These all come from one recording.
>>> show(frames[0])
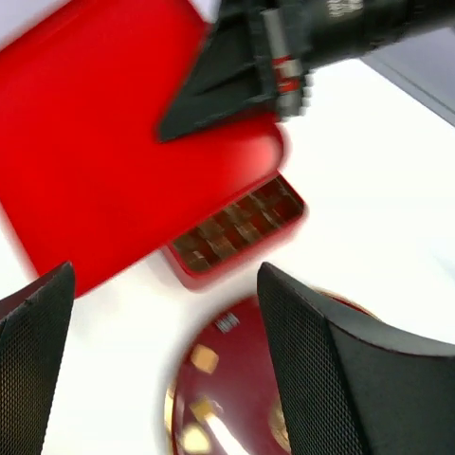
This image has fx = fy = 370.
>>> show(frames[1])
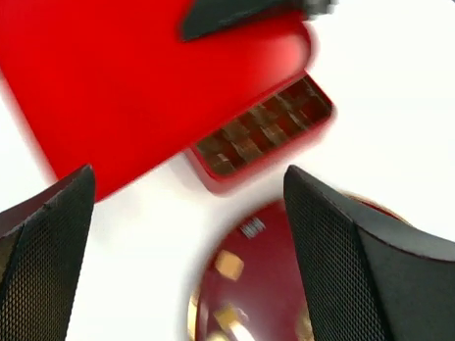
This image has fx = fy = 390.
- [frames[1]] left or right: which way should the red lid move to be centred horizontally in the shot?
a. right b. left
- a. right
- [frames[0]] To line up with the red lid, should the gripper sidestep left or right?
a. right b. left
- b. left
